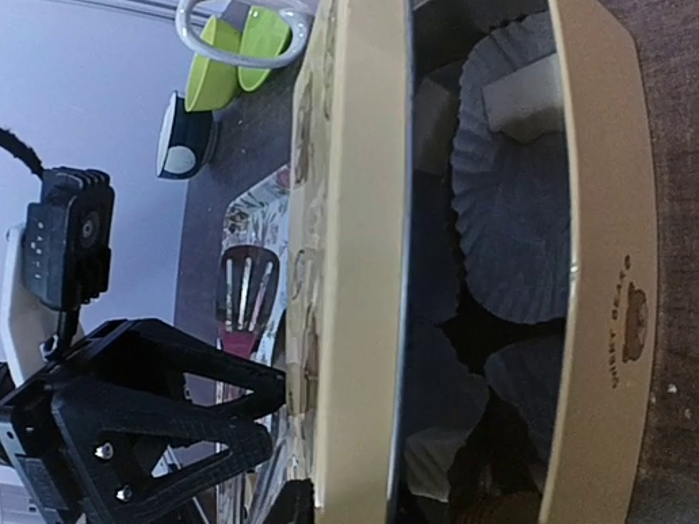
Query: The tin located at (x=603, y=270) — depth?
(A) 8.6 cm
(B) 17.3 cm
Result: A
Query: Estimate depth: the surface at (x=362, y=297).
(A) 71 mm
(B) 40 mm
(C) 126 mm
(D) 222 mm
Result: A
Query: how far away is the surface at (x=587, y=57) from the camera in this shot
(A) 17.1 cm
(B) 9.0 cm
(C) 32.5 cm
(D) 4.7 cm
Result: B
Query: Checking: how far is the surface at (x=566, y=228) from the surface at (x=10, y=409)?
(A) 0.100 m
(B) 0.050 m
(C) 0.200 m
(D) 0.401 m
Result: C
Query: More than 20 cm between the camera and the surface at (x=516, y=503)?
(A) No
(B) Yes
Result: A
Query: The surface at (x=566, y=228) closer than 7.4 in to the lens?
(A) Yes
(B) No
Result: A
